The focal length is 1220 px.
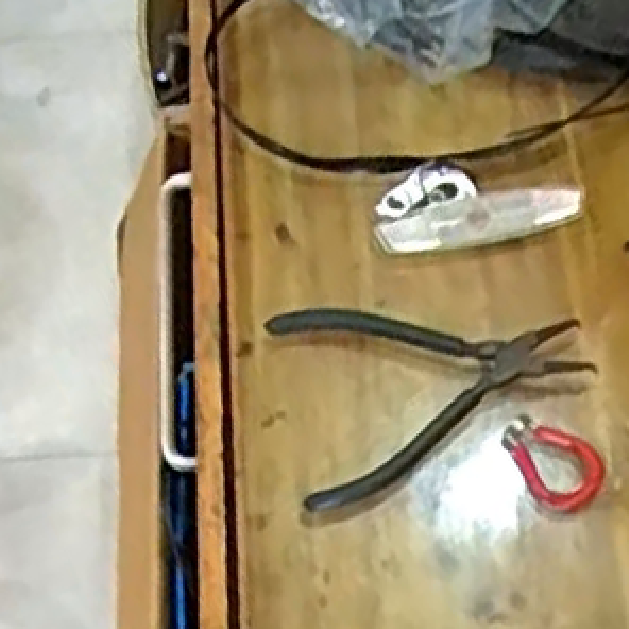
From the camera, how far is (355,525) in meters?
0.614

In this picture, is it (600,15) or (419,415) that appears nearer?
(419,415)

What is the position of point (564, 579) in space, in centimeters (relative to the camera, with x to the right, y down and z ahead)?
(12.0, 12.6, 59.9)

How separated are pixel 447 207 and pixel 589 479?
16.4 centimetres

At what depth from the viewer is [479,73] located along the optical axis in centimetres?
71.4

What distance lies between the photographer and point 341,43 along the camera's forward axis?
2.374ft

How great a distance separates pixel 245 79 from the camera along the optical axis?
74.5cm

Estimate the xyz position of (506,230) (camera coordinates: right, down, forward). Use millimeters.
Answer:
(105, -46, 668)

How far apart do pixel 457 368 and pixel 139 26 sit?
100.7 centimetres

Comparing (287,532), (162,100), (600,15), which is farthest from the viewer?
(162,100)

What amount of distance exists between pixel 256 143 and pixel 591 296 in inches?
8.02

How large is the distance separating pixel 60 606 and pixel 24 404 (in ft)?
0.786

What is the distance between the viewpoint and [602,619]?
1.947ft

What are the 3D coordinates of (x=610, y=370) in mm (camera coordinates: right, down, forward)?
(153, 29, 638)

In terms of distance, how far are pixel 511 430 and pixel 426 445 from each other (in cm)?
4.3

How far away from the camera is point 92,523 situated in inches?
56.48

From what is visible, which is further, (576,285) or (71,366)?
(71,366)

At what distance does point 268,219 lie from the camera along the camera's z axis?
0.682m

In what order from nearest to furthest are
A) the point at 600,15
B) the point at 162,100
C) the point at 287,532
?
the point at 287,532
the point at 600,15
the point at 162,100

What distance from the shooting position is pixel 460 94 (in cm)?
71.8

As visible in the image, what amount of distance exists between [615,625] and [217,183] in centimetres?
32.7

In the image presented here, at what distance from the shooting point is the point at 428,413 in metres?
0.621

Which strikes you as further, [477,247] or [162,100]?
[162,100]
